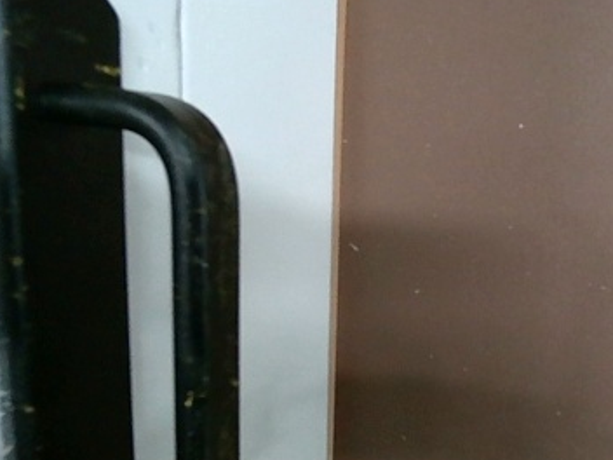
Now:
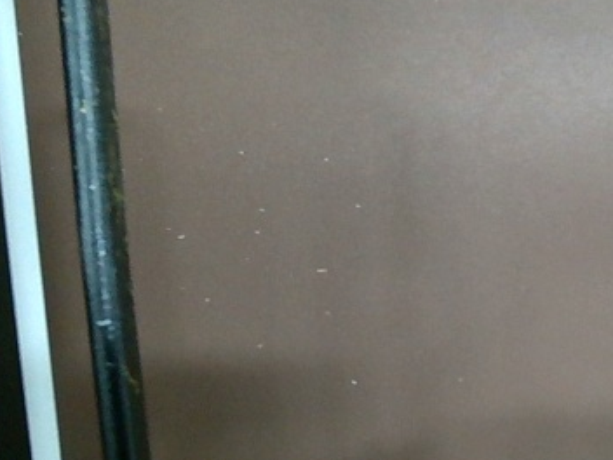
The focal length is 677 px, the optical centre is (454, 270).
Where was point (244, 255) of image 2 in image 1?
out of view
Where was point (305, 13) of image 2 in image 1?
out of view
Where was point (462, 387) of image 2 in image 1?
out of view
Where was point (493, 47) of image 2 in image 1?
out of view
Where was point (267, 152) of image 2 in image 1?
out of view
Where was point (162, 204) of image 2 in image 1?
out of view
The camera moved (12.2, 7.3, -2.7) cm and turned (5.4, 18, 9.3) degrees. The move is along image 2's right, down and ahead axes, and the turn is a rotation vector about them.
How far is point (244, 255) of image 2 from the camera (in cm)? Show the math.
In image 1: out of view, so can't triangulate
Depth ≈ 30.4 cm
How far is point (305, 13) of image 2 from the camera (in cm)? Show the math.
In image 1: out of view, so can't triangulate
Depth ≈ 29.9 cm
